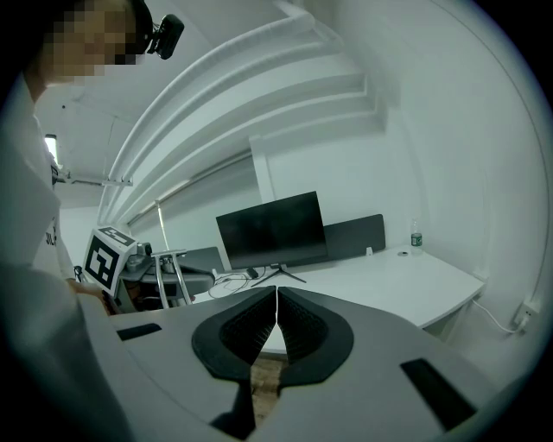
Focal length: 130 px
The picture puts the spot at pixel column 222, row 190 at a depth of 1.17 metres.
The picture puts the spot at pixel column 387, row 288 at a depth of 0.41 metres.
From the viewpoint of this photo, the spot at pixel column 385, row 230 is 0.72 metres away.
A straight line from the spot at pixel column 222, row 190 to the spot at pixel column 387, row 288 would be 1.36 metres long.
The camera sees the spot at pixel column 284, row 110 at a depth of 0.80 metres.
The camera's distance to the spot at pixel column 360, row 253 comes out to 0.73 metres.
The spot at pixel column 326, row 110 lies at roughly 0.73 metres from the camera.
